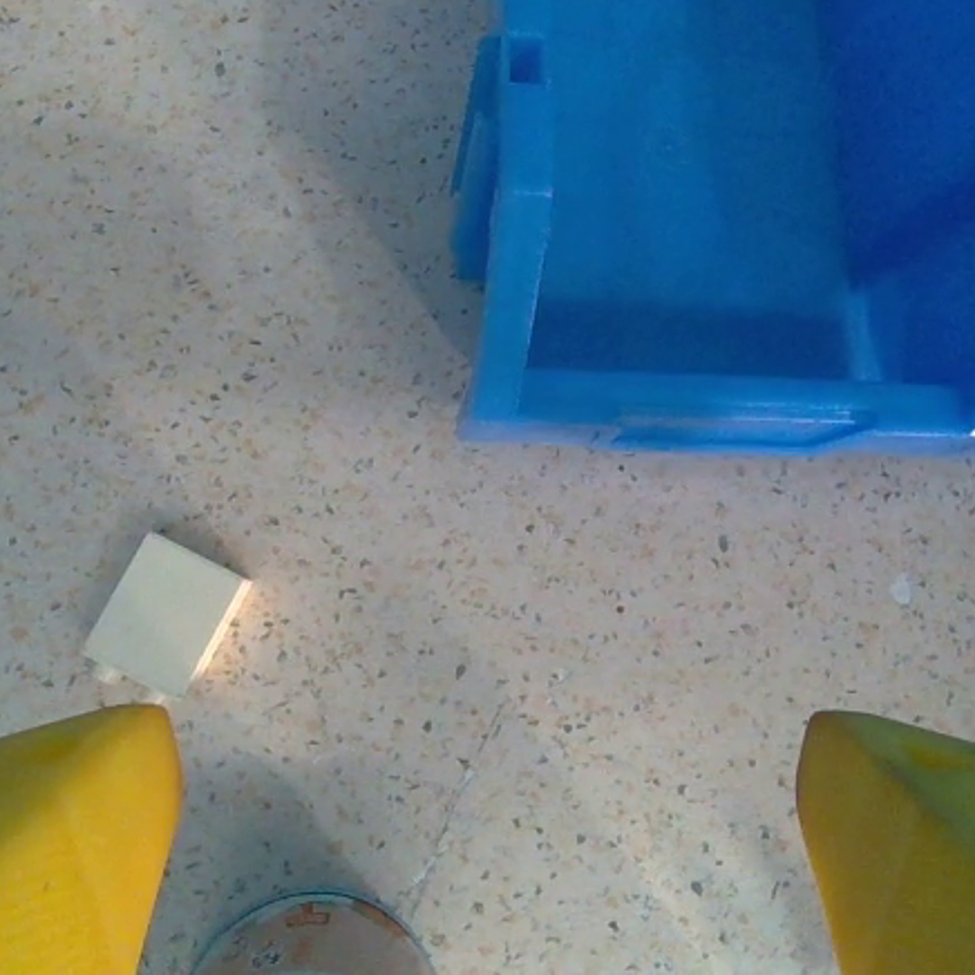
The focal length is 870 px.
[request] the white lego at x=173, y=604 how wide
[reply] roughly 33 millimetres
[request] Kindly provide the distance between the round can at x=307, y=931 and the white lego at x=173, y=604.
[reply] roughly 93 millimetres
